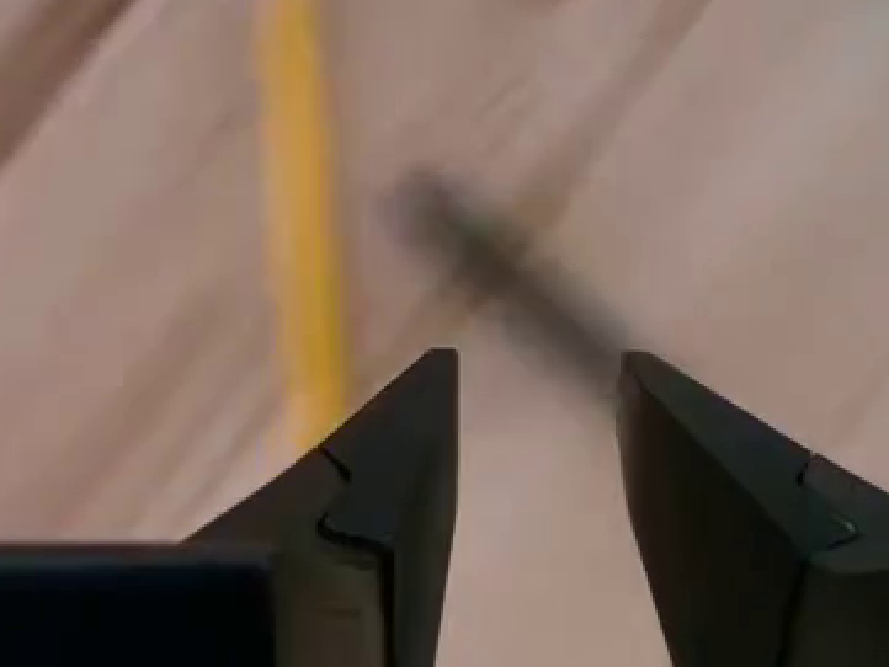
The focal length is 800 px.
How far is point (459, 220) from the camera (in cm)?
17.0
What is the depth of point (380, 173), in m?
0.17
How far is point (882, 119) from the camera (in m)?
0.17
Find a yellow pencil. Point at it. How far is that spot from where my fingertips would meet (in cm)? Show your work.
Where the fingertips would meet: pixel (552, 392), depth ≈ 11.0 cm
Yellow pencil: pixel (301, 217), depth ≈ 16.9 cm
Forward = object depth − fingertip depth = 16.9 − 11.0 = 5.9 cm
Right of the fingertips ≈ -4.7 cm
Down from the fingertips ≈ -2.6 cm
Straight-line distance = √(forward² + right² + down²) = √(5.9² + (-4.7)² + (-2.6)²) = 8.0 cm
